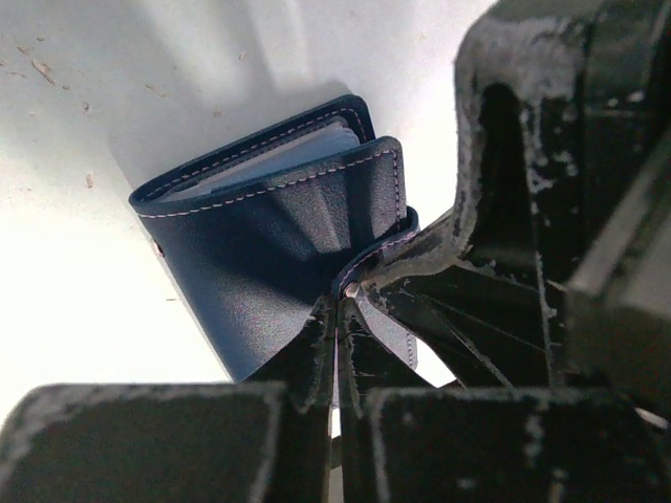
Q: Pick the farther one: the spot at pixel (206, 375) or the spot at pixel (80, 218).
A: The spot at pixel (206, 375).
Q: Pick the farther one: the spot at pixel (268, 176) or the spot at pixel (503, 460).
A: The spot at pixel (268, 176).
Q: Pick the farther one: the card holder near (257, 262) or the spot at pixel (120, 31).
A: The card holder near (257, 262).
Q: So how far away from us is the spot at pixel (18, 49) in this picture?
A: Around 0.106 metres.
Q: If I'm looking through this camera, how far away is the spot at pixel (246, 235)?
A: Around 0.130 metres.
